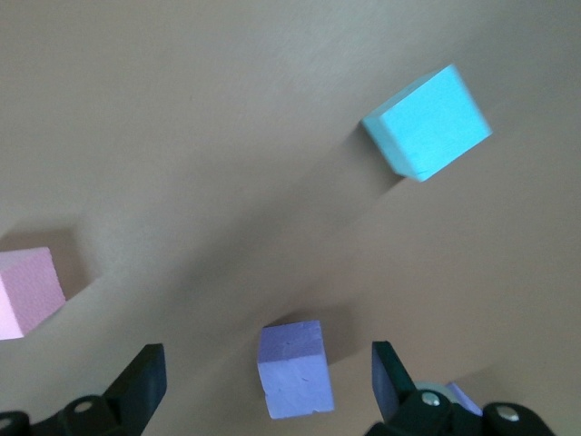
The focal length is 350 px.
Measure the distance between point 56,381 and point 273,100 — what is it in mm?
364

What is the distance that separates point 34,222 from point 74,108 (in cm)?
11.5

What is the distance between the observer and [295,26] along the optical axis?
0.944ft

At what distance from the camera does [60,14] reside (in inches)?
11.13

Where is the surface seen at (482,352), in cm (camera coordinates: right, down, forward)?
(20.1, 14.1, 36.9)

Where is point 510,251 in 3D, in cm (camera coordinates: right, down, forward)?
(21.4, 3.1, 34.1)

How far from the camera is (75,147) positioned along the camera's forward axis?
0.310 metres

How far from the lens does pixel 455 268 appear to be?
1.129 ft

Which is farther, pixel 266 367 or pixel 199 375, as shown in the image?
pixel 199 375

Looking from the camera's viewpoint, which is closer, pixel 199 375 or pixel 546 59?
pixel 546 59

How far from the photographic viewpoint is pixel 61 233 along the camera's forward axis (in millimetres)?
329

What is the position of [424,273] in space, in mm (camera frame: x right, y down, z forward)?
(130, 54, 345)

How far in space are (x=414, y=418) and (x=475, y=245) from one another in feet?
0.933

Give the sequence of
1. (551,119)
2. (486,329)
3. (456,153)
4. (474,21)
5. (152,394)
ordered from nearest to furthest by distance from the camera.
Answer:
(152,394), (456,153), (474,21), (551,119), (486,329)

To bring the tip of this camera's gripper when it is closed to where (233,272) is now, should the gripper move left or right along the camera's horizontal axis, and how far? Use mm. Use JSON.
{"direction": "left", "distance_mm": 46}

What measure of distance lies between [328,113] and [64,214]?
260 mm

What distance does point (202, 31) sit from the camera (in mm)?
287

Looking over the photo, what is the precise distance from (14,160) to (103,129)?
8.7 centimetres

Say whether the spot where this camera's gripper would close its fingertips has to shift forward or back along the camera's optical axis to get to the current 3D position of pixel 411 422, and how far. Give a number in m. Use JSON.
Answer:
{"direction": "back", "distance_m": 0.070}

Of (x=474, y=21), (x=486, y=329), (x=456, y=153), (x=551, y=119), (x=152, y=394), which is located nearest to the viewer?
(x=152, y=394)

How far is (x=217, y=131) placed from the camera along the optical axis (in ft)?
1.009

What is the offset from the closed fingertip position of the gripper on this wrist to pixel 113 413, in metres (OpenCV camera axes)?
(-0.045, 0.001, -0.055)

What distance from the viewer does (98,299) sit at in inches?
13.59

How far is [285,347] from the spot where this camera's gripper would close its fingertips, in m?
0.166

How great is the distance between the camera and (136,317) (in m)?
0.351

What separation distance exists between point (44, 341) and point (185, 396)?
0.154 metres

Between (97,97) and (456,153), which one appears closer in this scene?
(456,153)
